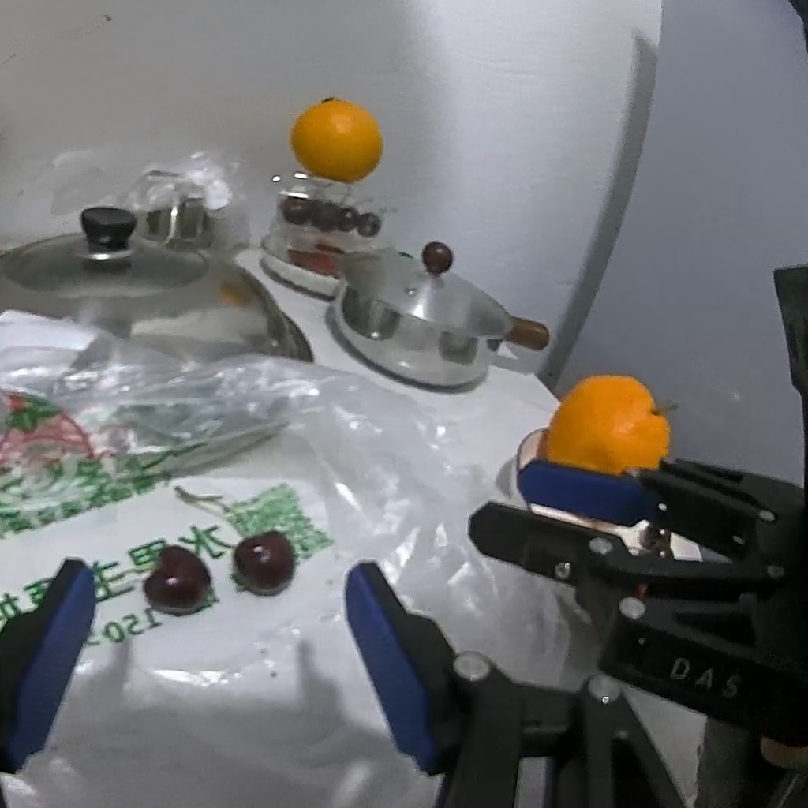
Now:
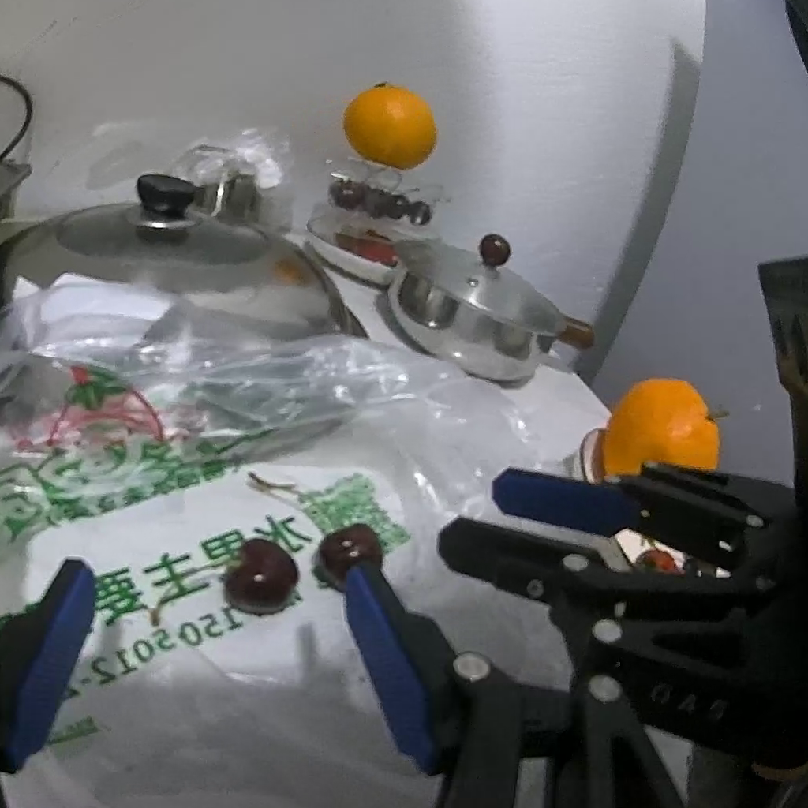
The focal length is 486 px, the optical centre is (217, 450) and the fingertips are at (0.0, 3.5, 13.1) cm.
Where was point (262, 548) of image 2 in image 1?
[176, 554]
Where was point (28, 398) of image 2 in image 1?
out of view
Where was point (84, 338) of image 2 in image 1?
[18, 368]
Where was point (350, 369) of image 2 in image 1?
[261, 386]
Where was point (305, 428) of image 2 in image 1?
[231, 443]
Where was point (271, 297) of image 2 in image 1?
[213, 318]
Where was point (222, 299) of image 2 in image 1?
[163, 324]
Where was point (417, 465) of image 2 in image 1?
[337, 475]
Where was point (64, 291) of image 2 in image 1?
[1, 327]
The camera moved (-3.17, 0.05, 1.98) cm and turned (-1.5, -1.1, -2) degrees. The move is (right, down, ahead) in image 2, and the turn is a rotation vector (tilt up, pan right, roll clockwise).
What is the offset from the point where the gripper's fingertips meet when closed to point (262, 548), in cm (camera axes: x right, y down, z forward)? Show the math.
In image 1: (176, 554)
Lens distortion: small
With the camera's turn undone = (176, 554) rotated by (1.5, 1.1, 2) degrees = (182, 539)
Shift in x = 182 - 262 = -80 px
Pixels from centre = 182 - 217 = -35 px
Depth = (focal length × move right - pixels from centre × move ahead) / shift = (486 × (-3.17) - (-35) × 1.98) / (-80) = (-1540.62 - (-69.3)) / (-80) = -1471.32 / (-80) = 18.4 cm
Right of the camera = (x - centre x) × depth / focal length = (262 - 217) × 18.4 / 486 = 1.7 cm
Down from the camera = (y - centre y) × depth / focal length = (548 - 450) × 18.4 / 486 = 3.7 cm
Offset = (right, down, depth) - fingertips = (1.7, 3.7, 18.4) - (0.0, 3.5, 13.1) = (1.7, 0.2, 5.3) cm
Would the fingertips close on that exact spot? no
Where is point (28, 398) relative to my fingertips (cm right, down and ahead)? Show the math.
In image 1: out of view, so can't triangulate
Estimated depth ≈ 19.3 cm
Right of the camera ≈ -8.0 cm
Down from the camera ≈ -2.2 cm
Offset = (right, down, depth) - fingertips = (-8.0, -2.2, 19.3) - (0.0, 3.5, 13.1) = (-8.0, -5.7, 6.2) cm
Would the fingertips close on that exact spot? no
